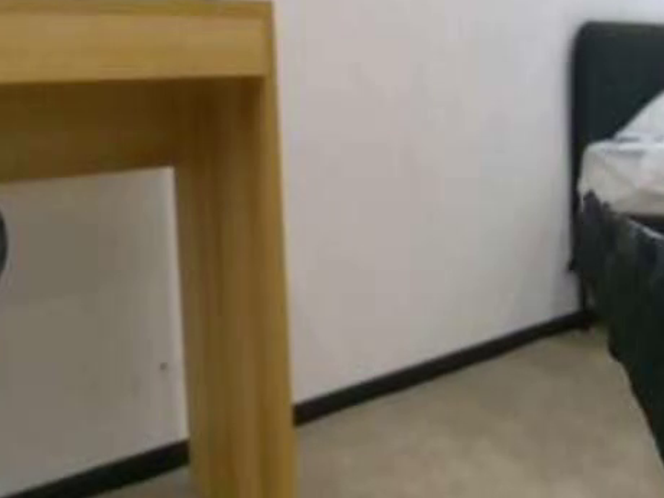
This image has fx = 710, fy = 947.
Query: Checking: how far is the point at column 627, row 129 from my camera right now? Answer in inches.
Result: 106.0
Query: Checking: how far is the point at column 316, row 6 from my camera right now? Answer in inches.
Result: 73.2
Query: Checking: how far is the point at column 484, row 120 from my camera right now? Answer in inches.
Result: 90.5
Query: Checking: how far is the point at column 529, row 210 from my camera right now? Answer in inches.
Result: 96.9
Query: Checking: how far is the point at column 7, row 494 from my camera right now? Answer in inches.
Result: 56.0
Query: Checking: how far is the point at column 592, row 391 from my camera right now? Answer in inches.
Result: 81.4
